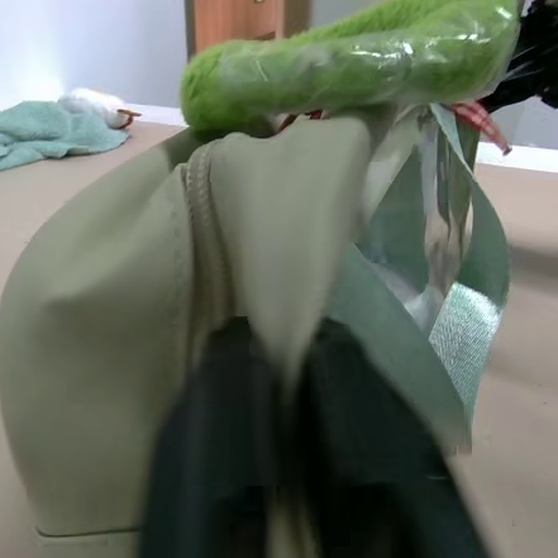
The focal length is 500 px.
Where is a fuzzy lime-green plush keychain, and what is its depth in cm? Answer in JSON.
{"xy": [408, 51], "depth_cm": 10.5}
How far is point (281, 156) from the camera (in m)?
0.100
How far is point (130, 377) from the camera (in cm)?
10.2
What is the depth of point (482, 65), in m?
0.107
